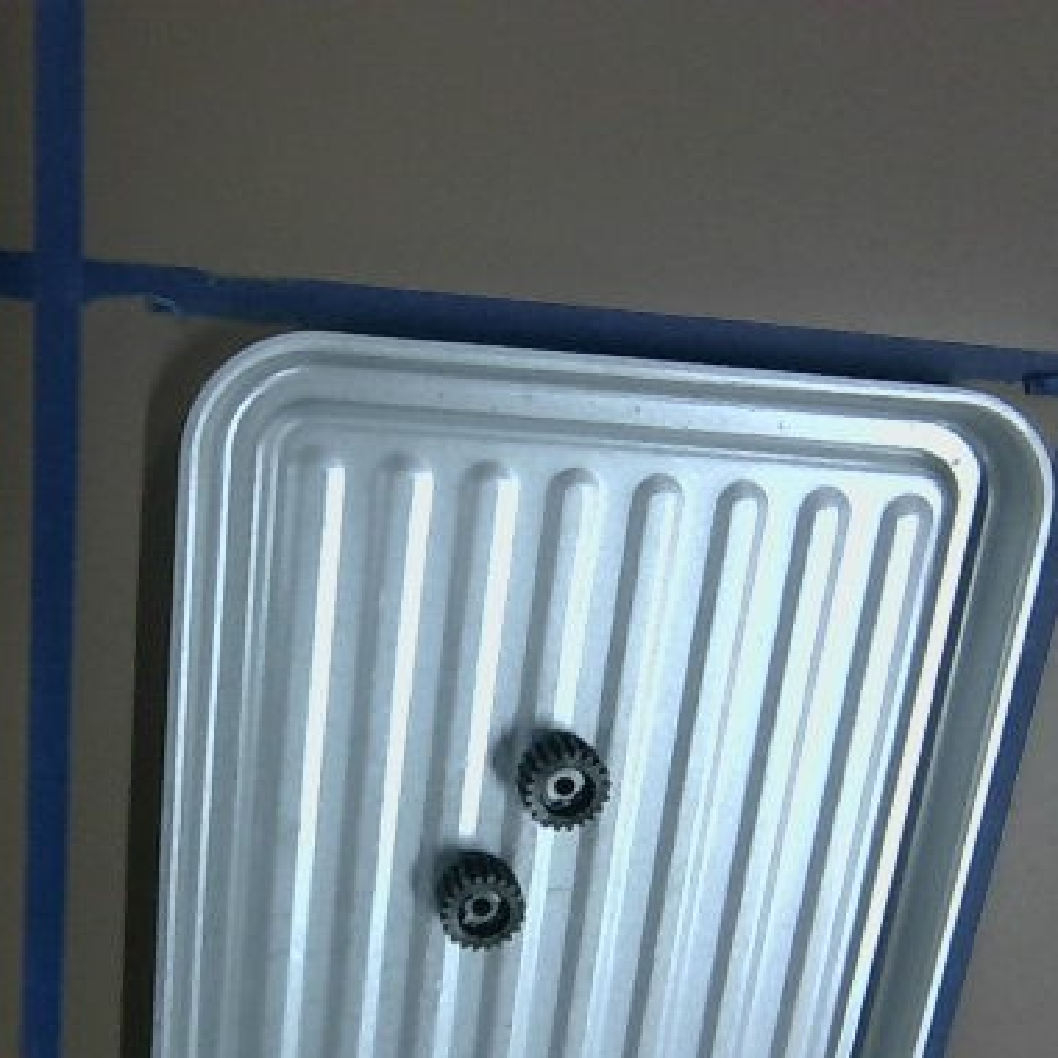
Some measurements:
[INFO] width of the small black gear @ column 561, row 778: 2cm
[INFO] the ribbed metal tray @ column 753, row 583 range from camera: 31cm
[INFO] range to the small black gear @ column 561, row 778: 31cm
